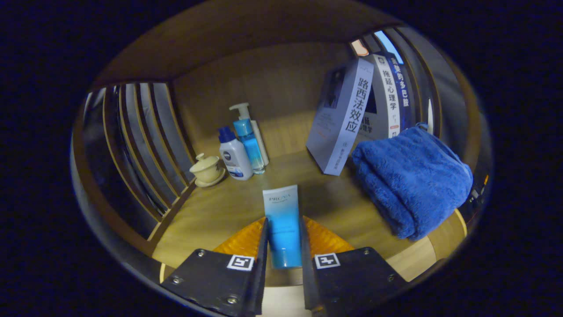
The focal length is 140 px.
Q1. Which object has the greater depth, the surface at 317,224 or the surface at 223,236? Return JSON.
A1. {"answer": "surface at 223,236"}

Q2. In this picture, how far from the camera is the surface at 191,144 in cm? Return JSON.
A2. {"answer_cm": 34.8}

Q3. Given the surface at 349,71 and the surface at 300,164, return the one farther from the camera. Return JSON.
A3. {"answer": "surface at 300,164"}

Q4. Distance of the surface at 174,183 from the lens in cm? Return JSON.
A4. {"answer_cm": 25.4}

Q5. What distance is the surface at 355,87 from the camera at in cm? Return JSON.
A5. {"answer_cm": 17.6}

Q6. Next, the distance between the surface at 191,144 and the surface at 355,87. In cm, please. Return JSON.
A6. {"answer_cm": 42.5}

